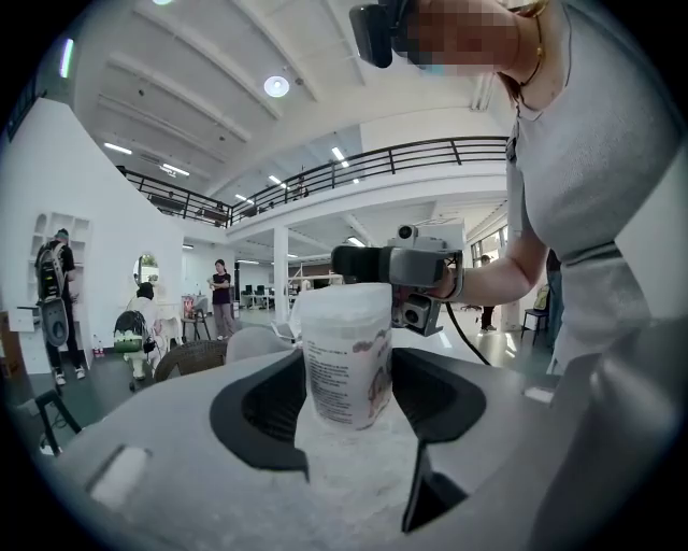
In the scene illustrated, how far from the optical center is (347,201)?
286.9 cm

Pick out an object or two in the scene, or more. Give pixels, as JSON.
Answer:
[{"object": "lid", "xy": [345, 301]}]

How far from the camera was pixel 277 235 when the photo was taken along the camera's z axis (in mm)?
3454

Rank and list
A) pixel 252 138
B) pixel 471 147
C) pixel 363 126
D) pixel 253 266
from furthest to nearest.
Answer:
1. pixel 253 266
2. pixel 252 138
3. pixel 363 126
4. pixel 471 147

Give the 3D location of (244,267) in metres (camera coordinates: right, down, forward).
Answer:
(-5.017, -0.195, 7.210)

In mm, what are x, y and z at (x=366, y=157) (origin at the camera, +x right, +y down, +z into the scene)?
(406, -2445, 3072)

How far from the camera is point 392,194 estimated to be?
8.493 ft

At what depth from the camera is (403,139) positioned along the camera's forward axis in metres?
2.78

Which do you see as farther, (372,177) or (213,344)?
(372,177)

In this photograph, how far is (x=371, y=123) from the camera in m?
3.02

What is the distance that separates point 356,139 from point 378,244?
13.112 ft

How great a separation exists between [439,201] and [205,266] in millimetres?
6504

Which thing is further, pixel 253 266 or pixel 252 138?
pixel 253 266

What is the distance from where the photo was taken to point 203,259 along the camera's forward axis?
4198 mm

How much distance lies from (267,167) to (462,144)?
21.994 feet

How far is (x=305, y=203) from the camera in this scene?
3124mm

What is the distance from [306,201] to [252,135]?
13.332 ft

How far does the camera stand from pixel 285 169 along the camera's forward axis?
235.17 inches
